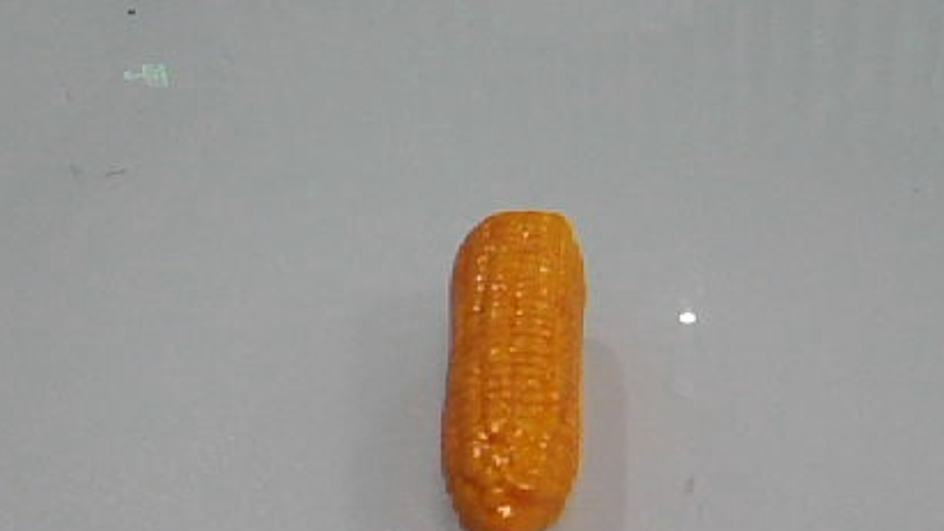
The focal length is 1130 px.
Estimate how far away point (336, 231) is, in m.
0.46
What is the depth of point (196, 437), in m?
0.37
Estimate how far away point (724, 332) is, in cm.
38.1
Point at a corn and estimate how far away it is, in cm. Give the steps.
Pixel: (515, 378)
Endpoints: (448, 378), (579, 382)
Size in the image = √((579 − 448)² + (382 − 378)²) = 131 px
Actual size ≈ 3.7 cm
Depth = focal length × actual size ÷ size in the image = 1130 × 3.7 ÷ 131 = 31.9 cm
